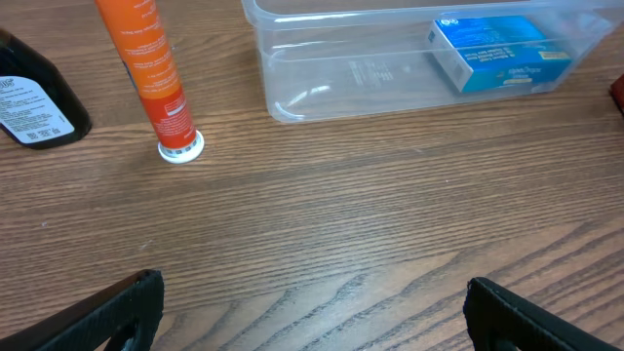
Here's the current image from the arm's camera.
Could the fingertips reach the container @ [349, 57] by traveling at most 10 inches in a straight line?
Yes
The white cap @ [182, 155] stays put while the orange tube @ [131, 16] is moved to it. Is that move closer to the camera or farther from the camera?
farther
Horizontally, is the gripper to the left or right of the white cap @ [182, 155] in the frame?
right
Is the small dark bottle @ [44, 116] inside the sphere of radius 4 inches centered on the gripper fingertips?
No
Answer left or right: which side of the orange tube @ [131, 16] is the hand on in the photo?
right
